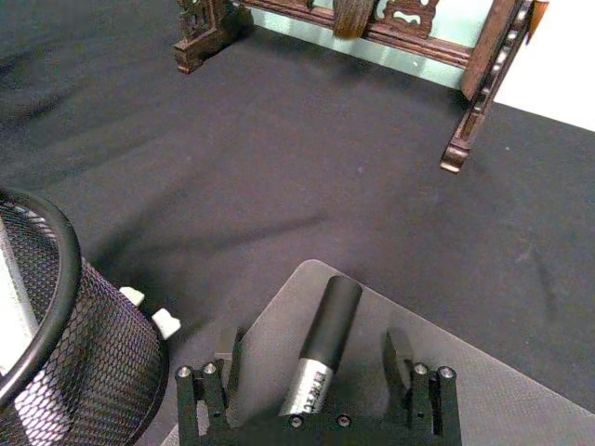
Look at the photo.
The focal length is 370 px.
**Give me the depth of the marker at 325,339. (in mm) Roughly is fine.**
172 mm.

**Give me the direct distance from the marker at 325,339 to the pen holder at 94,373. (in mm) Roughly is fine.**
96 mm.

**Depth-wise, how much farther is the grey mat at 521,395 than the pen holder at 94,373? (in mm) Roughly is fine.**
47 mm.

